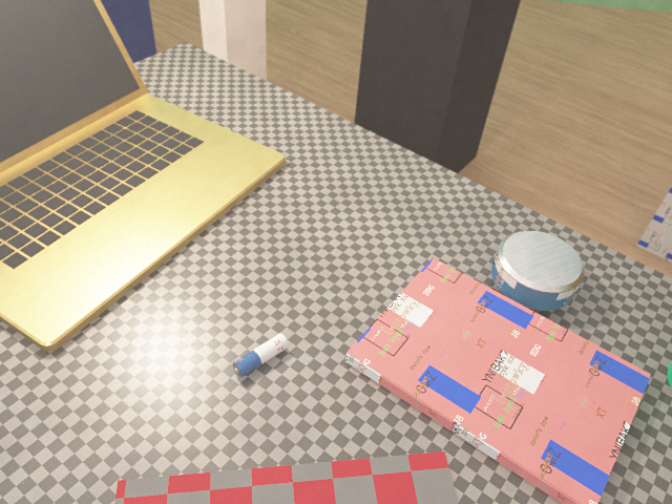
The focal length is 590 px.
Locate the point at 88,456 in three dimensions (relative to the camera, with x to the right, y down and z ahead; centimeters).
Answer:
(-18.5, 15.3, 44.6)

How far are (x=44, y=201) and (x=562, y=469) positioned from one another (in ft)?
1.818

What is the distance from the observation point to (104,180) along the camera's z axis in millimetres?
655

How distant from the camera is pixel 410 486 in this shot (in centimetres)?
44.5

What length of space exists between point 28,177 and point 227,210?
21.9cm

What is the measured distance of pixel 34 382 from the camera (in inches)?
19.16

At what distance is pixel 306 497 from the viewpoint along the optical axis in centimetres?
43.4

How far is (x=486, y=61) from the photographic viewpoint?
1.658 m

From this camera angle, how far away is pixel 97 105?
0.735 m

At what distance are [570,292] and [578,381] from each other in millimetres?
93

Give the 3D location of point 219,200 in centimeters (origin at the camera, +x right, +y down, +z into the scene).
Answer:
(-12.6, -5.7, 64.6)

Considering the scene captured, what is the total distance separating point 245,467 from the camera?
0.448m

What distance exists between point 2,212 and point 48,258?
0.298 ft

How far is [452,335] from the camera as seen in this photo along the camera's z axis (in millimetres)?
535

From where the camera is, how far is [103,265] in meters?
0.567

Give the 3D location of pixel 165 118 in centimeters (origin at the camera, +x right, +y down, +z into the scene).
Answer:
(-21.5, -16.9, 75.0)

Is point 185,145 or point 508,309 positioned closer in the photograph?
point 508,309

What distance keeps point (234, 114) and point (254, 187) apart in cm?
16.2

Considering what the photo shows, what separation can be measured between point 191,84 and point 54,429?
530 mm
